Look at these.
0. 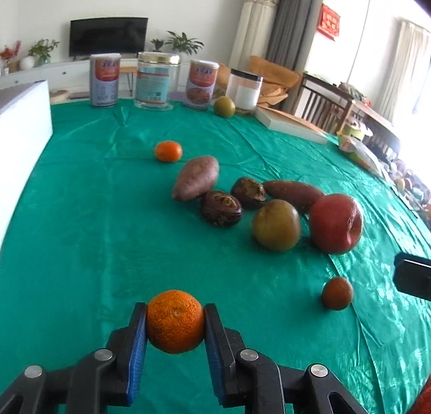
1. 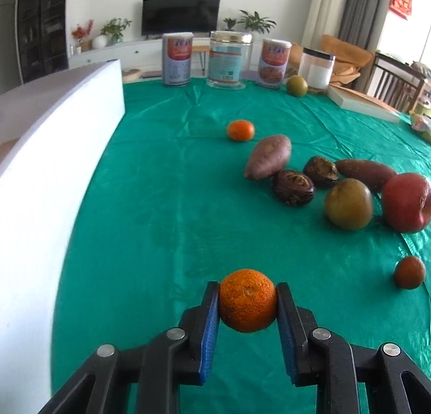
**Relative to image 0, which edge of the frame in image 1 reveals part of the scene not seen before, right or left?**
left

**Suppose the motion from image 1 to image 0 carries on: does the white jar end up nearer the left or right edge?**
left

